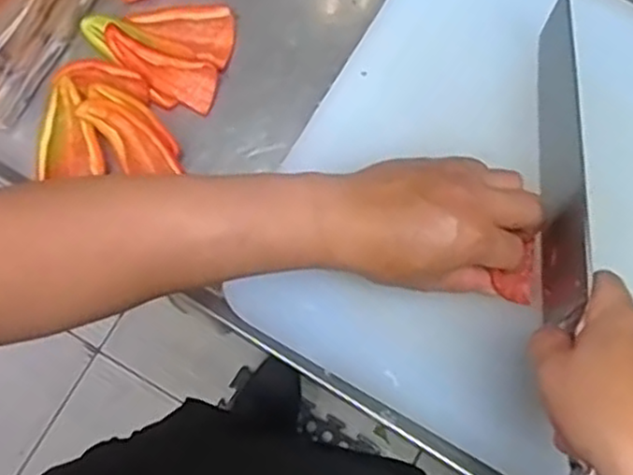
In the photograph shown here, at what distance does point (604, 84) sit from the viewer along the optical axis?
51.4 cm

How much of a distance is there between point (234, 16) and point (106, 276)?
0.26 metres

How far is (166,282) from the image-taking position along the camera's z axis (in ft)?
1.28

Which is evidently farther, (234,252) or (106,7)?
(106,7)

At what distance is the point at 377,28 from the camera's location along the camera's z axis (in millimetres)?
522

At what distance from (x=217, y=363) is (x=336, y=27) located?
891 millimetres

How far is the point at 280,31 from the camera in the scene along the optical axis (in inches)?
22.13

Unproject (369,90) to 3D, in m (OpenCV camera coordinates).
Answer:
(0.039, -0.107, 0.520)

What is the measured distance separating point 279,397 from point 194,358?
17.7 centimetres

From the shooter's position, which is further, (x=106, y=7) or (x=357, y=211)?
(x=106, y=7)

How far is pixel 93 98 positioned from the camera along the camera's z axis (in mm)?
525

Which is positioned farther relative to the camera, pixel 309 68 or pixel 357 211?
pixel 309 68

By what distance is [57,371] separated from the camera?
132.5 centimetres

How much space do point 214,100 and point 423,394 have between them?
26.5 centimetres

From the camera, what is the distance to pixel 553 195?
0.51 meters

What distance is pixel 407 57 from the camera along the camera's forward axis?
20.45 inches

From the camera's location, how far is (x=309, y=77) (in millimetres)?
555

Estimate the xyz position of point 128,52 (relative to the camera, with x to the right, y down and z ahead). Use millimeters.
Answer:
(-138, -136, 533)

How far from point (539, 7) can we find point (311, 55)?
0.17 metres

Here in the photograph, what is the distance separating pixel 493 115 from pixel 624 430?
0.26 meters

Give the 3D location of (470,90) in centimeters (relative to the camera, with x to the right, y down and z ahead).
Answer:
(11.2, -10.7, 51.8)
